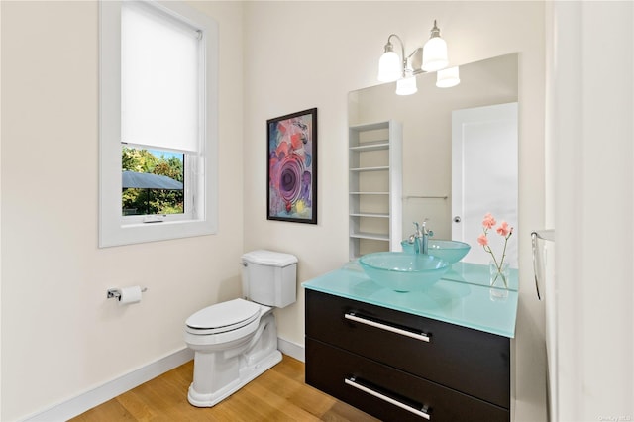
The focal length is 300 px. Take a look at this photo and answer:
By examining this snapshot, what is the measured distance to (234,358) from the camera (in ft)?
6.27

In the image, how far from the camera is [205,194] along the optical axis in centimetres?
229

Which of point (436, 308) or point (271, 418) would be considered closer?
point (436, 308)

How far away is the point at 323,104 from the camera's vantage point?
2020 mm

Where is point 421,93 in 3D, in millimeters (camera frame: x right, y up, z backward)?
(560, 629, -1604)

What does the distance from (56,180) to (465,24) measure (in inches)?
88.9

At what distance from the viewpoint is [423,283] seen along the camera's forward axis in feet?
4.15

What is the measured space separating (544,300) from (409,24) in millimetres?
1538

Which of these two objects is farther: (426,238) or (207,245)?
(207,245)

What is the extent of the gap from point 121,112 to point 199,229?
912 millimetres

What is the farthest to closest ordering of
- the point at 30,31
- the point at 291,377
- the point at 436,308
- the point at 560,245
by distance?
the point at 291,377 > the point at 30,31 > the point at 436,308 > the point at 560,245

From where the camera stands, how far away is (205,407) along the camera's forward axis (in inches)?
67.8

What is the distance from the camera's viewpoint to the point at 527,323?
1.38 metres

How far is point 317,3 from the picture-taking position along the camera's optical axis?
2.02 meters

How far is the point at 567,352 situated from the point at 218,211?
233 cm

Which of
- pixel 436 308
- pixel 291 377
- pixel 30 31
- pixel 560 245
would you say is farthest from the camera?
pixel 291 377

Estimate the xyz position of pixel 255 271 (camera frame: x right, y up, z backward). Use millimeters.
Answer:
(-449, -442, -2172)

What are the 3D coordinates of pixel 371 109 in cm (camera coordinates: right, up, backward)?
(33, 61, -179)

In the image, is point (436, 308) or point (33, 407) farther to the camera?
point (33, 407)

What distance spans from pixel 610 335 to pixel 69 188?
2.15 m

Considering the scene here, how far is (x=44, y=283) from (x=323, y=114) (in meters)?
1.86

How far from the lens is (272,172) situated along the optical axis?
2334mm

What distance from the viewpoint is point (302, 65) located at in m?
2.12
